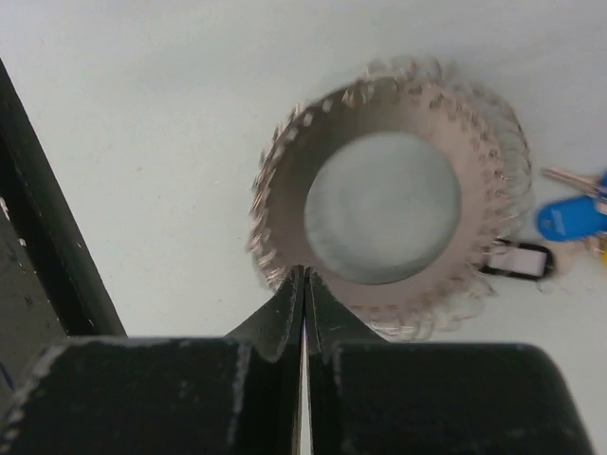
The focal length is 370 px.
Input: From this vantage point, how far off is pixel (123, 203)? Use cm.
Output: Approx. 23.3cm
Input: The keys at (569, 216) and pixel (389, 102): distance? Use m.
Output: Approx. 0.119m
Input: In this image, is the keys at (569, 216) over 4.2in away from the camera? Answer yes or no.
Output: Yes
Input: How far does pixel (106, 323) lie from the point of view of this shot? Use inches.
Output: Approx. 10.3in
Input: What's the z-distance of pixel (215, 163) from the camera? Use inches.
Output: Approx. 8.7in
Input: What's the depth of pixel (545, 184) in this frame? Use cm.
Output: Approx. 20.7cm
